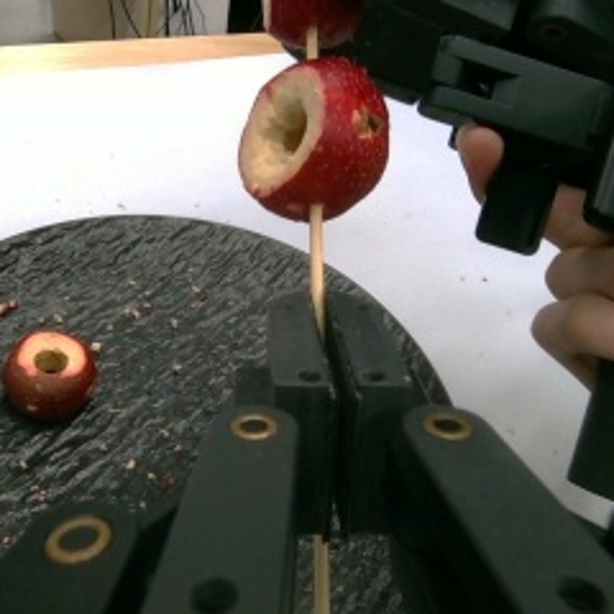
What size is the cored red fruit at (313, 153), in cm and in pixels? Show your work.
Physical span ≈ 2.6 cm
Edges: (313, 60), (313, 218)
Apparent span = 218 − 60 = 158 px
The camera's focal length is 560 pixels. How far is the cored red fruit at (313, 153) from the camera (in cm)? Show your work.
Depth = focal length × physical span ÷ apparent span = 560 × 2.6 ÷ 158 = 9.2 cm
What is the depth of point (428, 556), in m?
0.065
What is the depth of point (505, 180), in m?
0.164
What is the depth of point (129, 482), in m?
0.180
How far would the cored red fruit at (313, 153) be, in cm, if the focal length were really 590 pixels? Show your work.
Depth = focal length × physical span ÷ apparent span = 590 × 2.6 ÷ 158 = 9.7 cm
